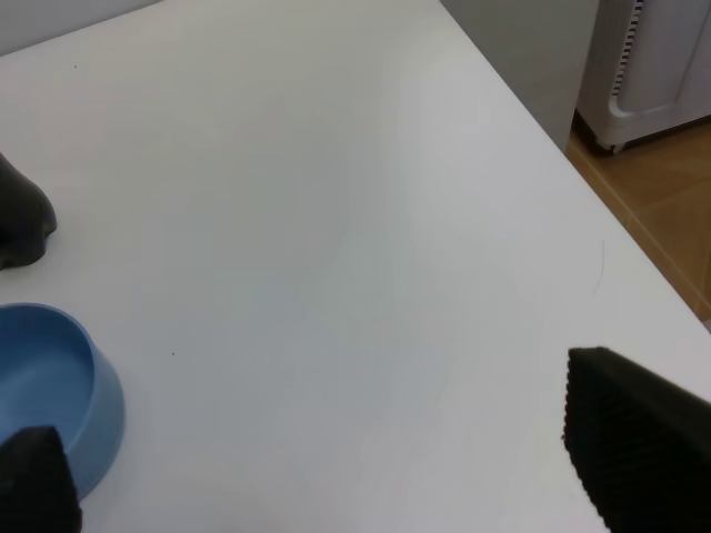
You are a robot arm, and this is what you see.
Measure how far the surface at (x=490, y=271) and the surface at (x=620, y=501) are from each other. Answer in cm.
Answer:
34.2 centimetres.
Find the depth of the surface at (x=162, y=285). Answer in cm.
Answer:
45.7 centimetres.
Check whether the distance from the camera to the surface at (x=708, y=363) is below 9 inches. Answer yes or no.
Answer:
No.
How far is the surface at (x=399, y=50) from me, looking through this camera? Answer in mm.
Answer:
595 millimetres.
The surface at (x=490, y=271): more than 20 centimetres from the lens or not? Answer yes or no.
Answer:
Yes.
